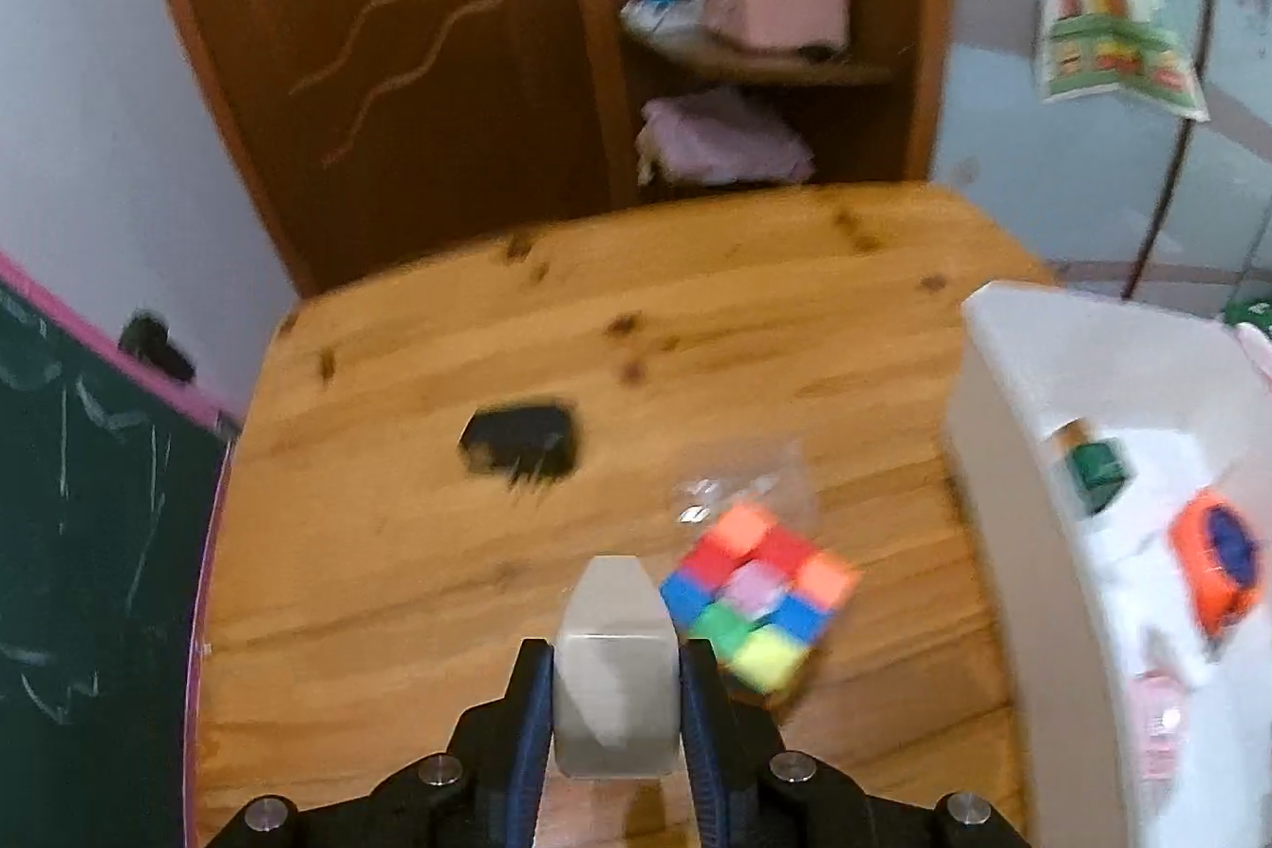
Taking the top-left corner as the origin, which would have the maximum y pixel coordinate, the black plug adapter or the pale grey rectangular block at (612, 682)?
the pale grey rectangular block
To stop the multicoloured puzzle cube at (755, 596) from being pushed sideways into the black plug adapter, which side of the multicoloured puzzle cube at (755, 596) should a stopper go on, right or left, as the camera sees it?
left
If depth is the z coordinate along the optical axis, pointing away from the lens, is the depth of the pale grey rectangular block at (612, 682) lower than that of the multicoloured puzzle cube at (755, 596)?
yes
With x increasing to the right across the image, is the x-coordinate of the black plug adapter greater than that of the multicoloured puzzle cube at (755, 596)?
no
